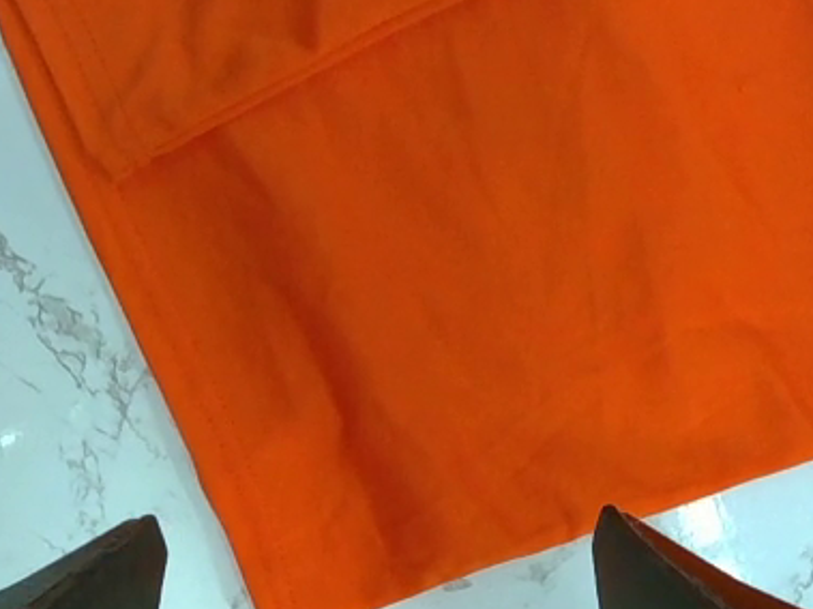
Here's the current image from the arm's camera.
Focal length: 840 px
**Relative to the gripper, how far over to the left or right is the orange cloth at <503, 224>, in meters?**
Right 0.042 m

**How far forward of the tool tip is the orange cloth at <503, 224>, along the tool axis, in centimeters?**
Roughly 15.1 cm

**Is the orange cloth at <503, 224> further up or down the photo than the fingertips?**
Up

